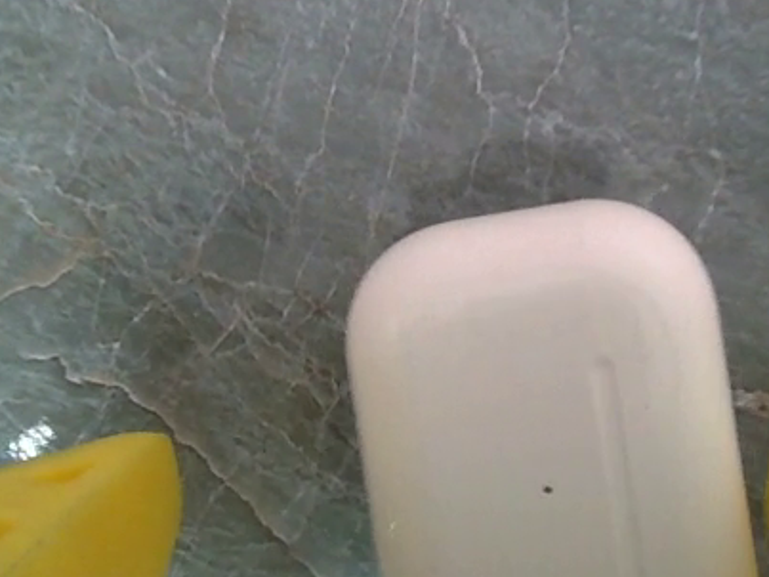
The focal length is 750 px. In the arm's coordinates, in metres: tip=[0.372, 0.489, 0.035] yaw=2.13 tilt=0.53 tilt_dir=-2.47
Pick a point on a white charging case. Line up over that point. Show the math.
White charging case: pixel (548, 425)
Where the gripper would land: (472, 467)
Offset right in the image ≈ 0.009 m
Offset up in the image ≈ 0.009 m
Image right, in the arm's axes = (cos(yaw), sin(yaw)) = (cos(2.13), sin(2.13)) = (-0.531, 0.848)
Image up, in the arm's axes = (-sin(yaw), cos(yaw)) = (-0.848, -0.531)
Move = offset right · image right + offset up · image up = 0.009 · (-0.531, 0.848) + 0.009 · (-0.848, -0.531) = (-0.012, 0.003) m
Goal = tip + move = (0.372, 0.489) + (-0.012, 0.003) = (0.360, 0.492) m
Length of the move = √((-0.012)² + 0.003²) = 0.012 m
Lined up before moving (within 0.02 m)? 0.012 < 0.02, so yes
